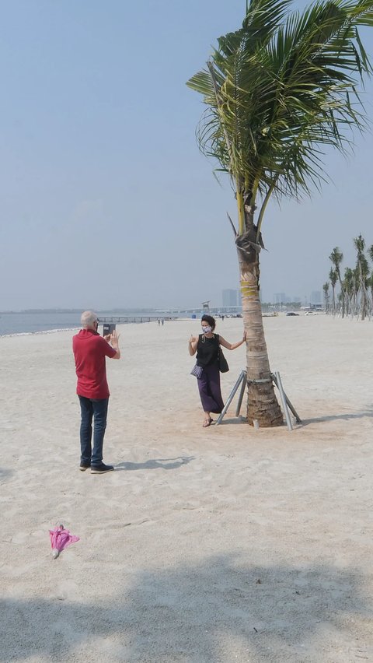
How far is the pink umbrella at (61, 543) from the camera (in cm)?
402.0
